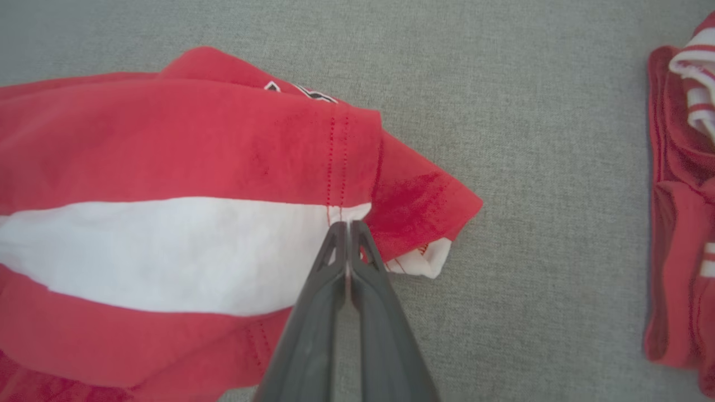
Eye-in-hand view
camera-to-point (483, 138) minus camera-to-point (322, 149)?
The gap is 3.5 cm.
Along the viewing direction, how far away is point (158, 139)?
Roughly 10.5 cm.
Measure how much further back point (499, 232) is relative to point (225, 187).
Roughly 2.8 cm.
